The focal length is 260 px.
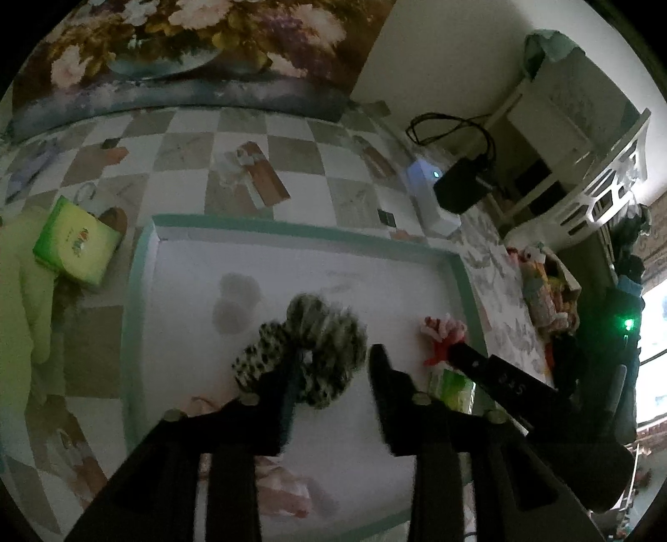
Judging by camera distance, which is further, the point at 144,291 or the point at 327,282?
the point at 327,282

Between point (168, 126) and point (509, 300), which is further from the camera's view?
point (509, 300)

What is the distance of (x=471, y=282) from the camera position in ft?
0.999

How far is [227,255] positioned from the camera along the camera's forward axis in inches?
7.25

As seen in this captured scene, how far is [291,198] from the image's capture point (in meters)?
0.236

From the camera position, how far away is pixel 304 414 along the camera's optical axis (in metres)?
0.162

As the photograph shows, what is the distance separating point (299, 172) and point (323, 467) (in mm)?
272

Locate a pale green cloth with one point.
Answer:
[25,300]

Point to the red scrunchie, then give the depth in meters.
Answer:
(441, 329), 0.217 meters

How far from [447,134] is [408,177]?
259 mm

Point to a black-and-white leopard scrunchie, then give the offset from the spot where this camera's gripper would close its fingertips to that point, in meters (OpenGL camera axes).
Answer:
(316, 333), offset (-0.008, 0.011, 0.003)

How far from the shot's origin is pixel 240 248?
19.1cm

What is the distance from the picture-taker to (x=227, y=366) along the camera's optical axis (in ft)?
0.507

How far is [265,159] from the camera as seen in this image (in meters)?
0.245

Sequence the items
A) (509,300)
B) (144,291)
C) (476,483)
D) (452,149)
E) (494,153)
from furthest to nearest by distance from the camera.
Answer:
(452,149), (509,300), (494,153), (144,291), (476,483)

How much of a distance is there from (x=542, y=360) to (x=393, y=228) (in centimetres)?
37.0

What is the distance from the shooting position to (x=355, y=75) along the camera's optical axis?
0.279m

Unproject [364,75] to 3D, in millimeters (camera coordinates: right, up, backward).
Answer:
(57, 379, -345)

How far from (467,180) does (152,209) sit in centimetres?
32.6

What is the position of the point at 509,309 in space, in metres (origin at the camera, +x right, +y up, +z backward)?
(0.275, -0.035, -0.331)
